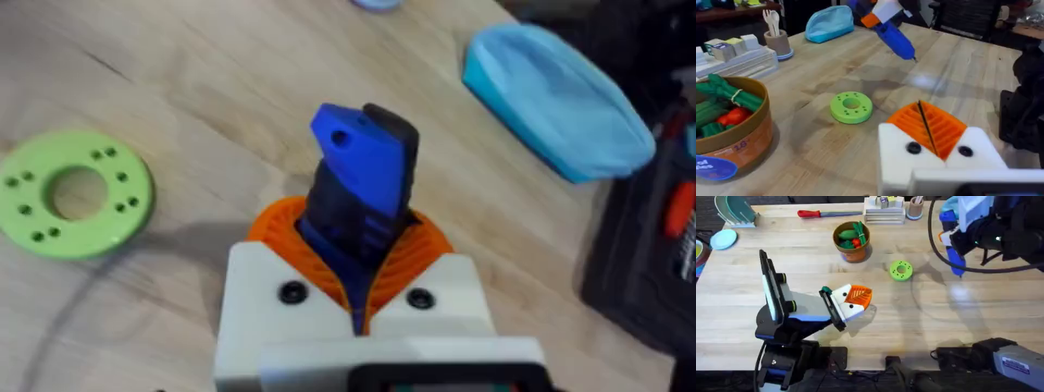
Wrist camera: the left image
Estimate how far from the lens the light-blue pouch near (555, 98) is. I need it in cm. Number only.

40.5

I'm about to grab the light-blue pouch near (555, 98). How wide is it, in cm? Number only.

10.2

